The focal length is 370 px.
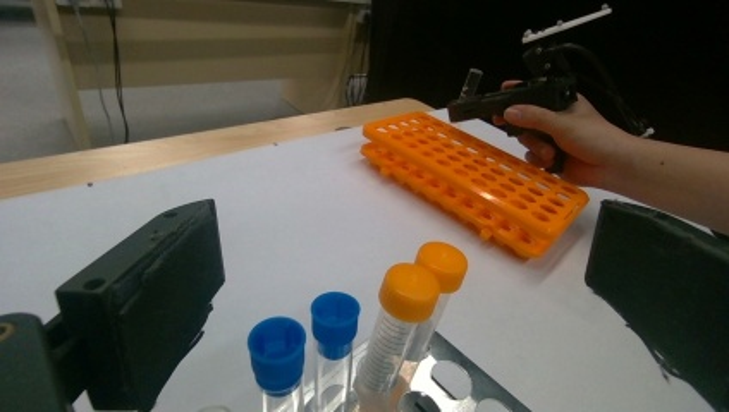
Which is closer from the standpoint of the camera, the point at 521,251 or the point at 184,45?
the point at 521,251

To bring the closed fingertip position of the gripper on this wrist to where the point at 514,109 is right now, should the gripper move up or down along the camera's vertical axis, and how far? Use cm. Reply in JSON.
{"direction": "up", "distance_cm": 10.8}

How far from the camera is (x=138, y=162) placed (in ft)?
1.376

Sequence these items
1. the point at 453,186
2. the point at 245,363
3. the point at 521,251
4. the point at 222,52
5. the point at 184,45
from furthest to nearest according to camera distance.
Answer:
the point at 222,52 → the point at 184,45 → the point at 453,186 → the point at 521,251 → the point at 245,363

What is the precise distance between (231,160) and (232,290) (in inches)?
7.70

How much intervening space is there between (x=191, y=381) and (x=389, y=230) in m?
0.214

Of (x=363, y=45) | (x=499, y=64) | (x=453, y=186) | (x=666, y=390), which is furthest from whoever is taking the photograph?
(x=363, y=45)

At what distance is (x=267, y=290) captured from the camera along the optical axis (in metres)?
0.282

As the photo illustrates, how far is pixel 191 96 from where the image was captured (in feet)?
7.066

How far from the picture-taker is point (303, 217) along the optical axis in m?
0.363

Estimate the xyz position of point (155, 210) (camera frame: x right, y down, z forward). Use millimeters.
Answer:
(-186, 4, 331)

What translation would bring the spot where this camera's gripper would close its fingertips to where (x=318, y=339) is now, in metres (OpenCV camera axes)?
(-0.025, 0.042, 0.011)

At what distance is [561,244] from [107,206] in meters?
0.449

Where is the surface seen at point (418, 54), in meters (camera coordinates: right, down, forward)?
(0.222, -0.622, 1.522)

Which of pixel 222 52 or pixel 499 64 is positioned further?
pixel 222 52

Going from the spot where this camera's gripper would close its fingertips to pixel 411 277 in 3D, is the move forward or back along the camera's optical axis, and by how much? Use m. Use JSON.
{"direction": "forward", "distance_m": 0.025}

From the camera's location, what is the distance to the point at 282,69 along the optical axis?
5.726 ft

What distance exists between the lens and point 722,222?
0.341 meters

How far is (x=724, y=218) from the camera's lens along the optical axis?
33.9cm

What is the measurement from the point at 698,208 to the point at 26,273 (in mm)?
555

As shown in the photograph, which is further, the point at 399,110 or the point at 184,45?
the point at 184,45

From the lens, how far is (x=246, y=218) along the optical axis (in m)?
0.346

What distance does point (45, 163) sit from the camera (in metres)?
0.387

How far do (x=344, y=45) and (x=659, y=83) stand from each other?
4.467 ft

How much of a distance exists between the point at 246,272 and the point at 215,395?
0.099 meters

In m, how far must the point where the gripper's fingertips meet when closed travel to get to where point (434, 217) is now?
0.300

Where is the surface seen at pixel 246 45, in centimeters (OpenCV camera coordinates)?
(-49.6, -67.9, 156.9)
